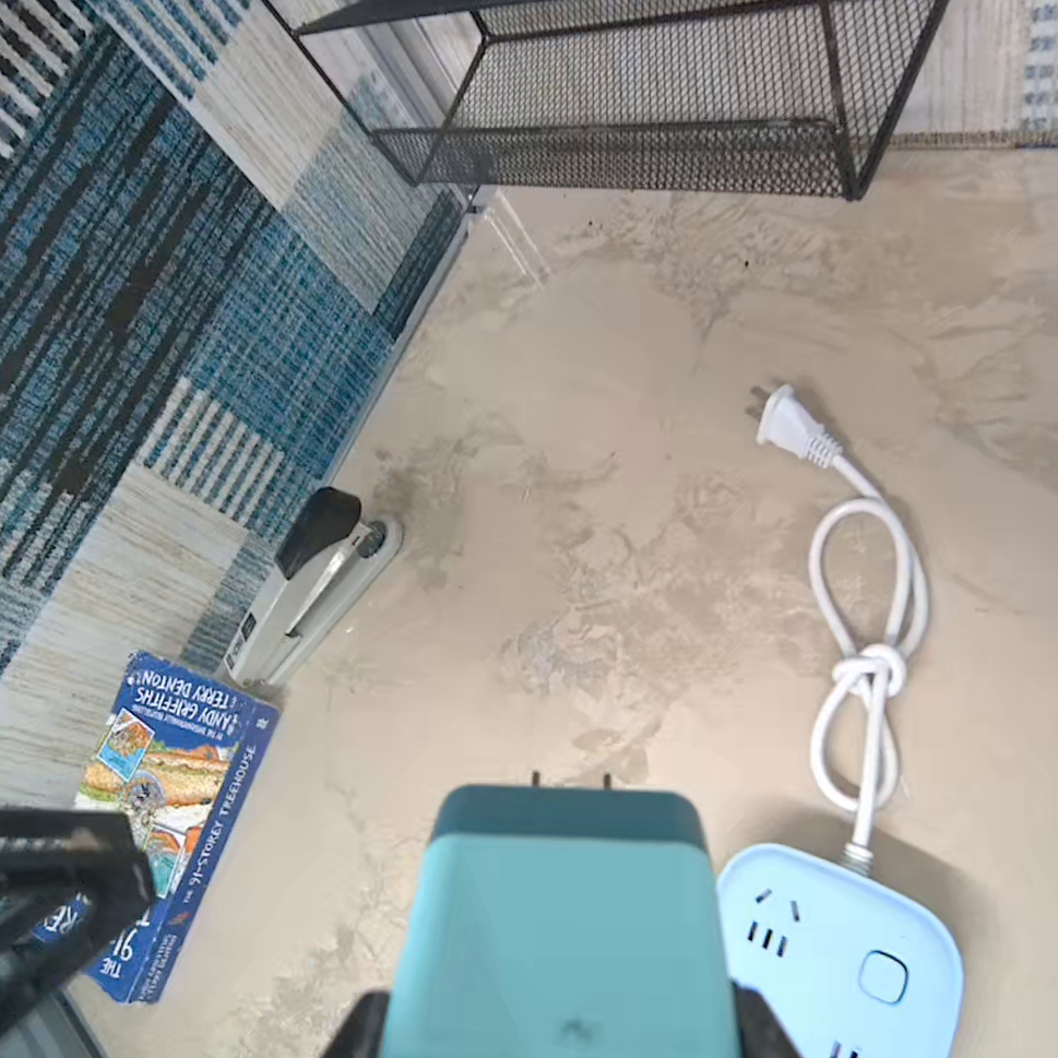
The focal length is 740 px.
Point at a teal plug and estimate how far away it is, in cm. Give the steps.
Position in the image: (565, 1005)
Edge pixels: (391, 992), (734, 1006)
Apparent span = √((734 − 391)² + (1006 − 992)²) = 343 px
Actual span ≈ 3.9 cm
Distance = focal length × actual span ÷ apparent span = 740 × 3.9 ÷ 343 = 8.4 cm
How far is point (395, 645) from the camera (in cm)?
49.3
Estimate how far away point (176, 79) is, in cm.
49.0
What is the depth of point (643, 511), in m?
0.437
